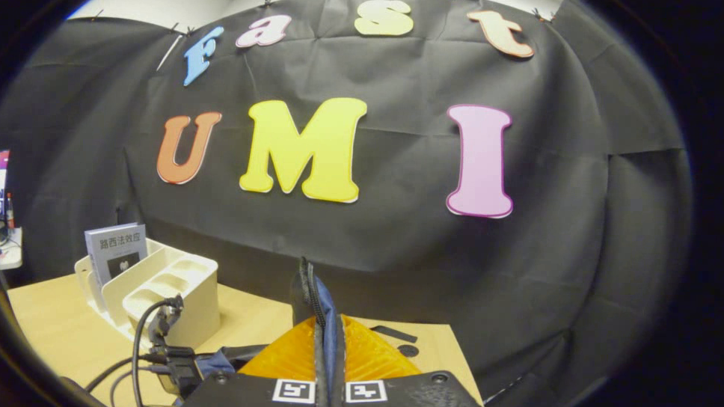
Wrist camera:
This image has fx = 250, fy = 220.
Looking through the camera, the spot at column 200, row 286 is about 36.6 centimetres away.
The distance of the spot at column 511, row 253 from the spot at column 390, row 216 is about 32.0 centimetres.
Of the spot at column 261, row 227 and the spot at column 420, row 360, the lower depth value goes to the spot at column 420, row 360.
The vector from the spot at column 482, row 141 to the spot at column 224, row 303 has a length of 82.8 centimetres.
The depth of the spot at column 224, row 303 is 56.8 centimetres.
